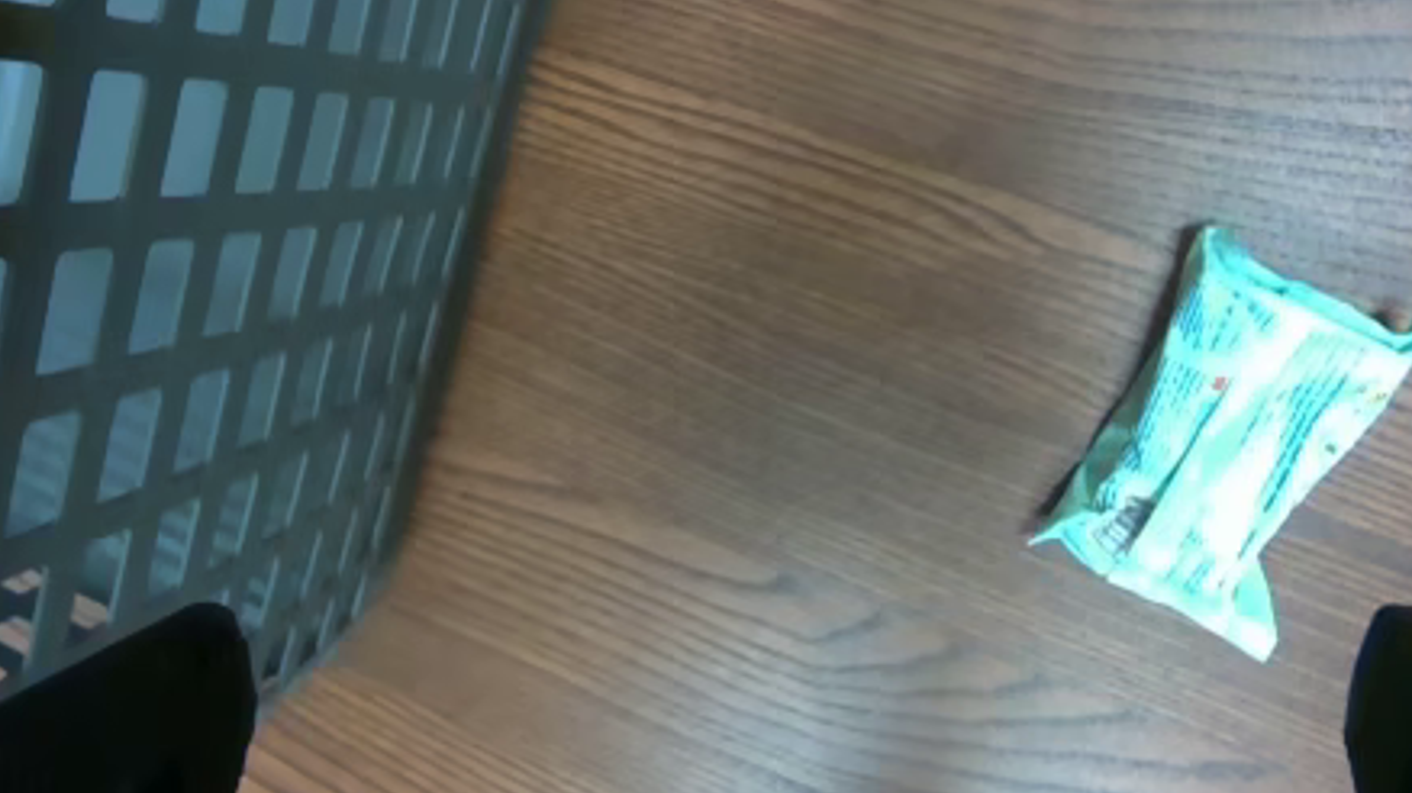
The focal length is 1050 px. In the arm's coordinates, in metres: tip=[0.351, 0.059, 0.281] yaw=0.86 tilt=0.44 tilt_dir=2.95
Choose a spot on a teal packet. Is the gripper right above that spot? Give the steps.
Teal packet: pixel (1274, 372)
Going straight down, the gripper lands at: (960, 329)
Gap right in the picture ≈ 0.102 m
Gap up in the picture ≈ -0.008 m
Picture right, in the arm's axes = (cos(yaw), sin(yaw)) = (cos(0.86), sin(0.86)) = (0.652, 0.758)
Picture up, in the arm's axes = (-sin(yaw), cos(yaw)) = (-0.758, 0.652)
Move = gap right × picture right + gap up × picture up = 0.102 × (0.652, 0.758) + (-0.008) × (-0.758, 0.652) = (0.073, 0.072) m
New position = tip + move = (0.351, 0.059) + (0.073, 0.072) = (0.424, 0.131) m
Distance to move = √(0.073² + 0.072²) = 0.103 m
Lined up (within 0.02 m)? 0.103 ≥ 0.02, so no
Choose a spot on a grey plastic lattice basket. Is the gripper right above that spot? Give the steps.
Grey plastic lattice basket: pixel (107, 288)
Going straight down, the gripper lands at: (960, 329)
Gap right in the picture ≈ -0.162 m
Gap up in the picture ≈ 0.024 m
Picture right, in the arm's axes = (cos(yaw), sin(yaw)) = (cos(0.86), sin(0.86)) = (0.652, 0.758)
Picture up, in the arm's axes = (-sin(yaw), cos(yaw)) = (-0.758, 0.652)
Move = gap right × picture right + gap up × picture up = -0.162 × (0.652, 0.758) + 0.024 × (-0.758, 0.652) = (-0.124, -0.107) m
New position = tip + move = (0.351, 0.059) + (-0.124, -0.107) = (0.227, -0.048) m
Distance to move = √((-0.124)² + (-0.107)²) = 0.164 m
Lined up (within 0.02 m)? 0.164 ≥ 0.02, so no
